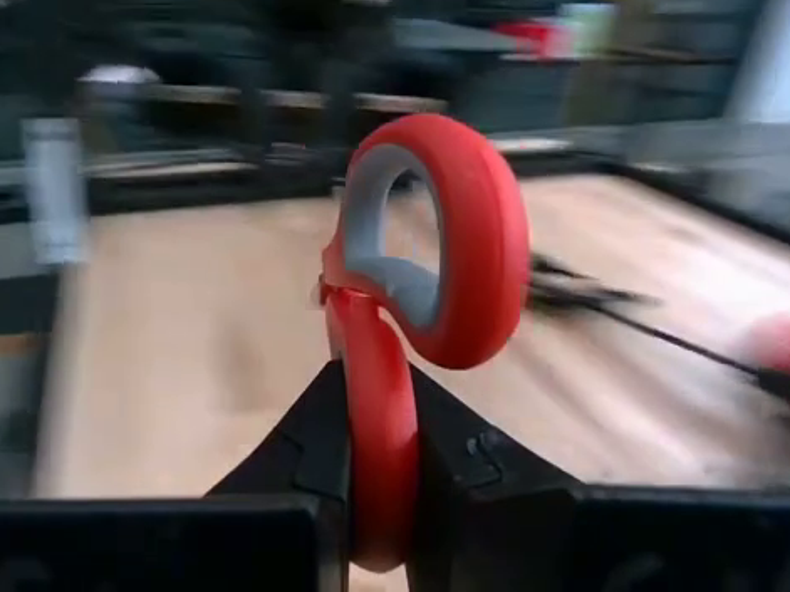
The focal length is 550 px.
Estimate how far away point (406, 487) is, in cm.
7.2
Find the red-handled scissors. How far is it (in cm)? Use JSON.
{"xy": [452, 307], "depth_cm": 7.0}
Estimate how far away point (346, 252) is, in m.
0.110
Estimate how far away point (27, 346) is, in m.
0.396
